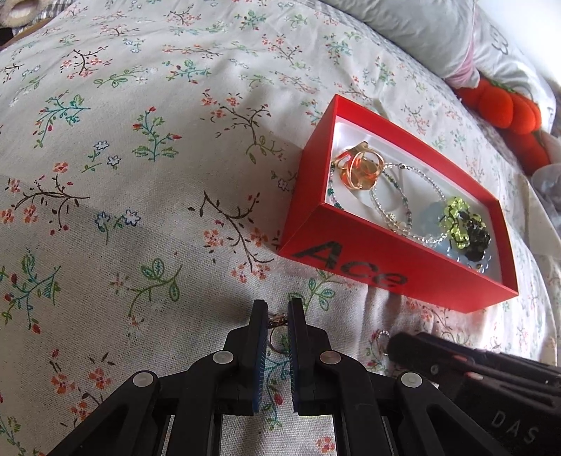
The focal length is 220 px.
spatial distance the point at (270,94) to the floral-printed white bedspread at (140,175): 13.3 cm
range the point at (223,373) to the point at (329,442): 8.4 cm
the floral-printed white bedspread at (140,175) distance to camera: 12.1 cm
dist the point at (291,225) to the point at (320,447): 12.0 cm
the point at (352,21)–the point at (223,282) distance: 56.9 cm
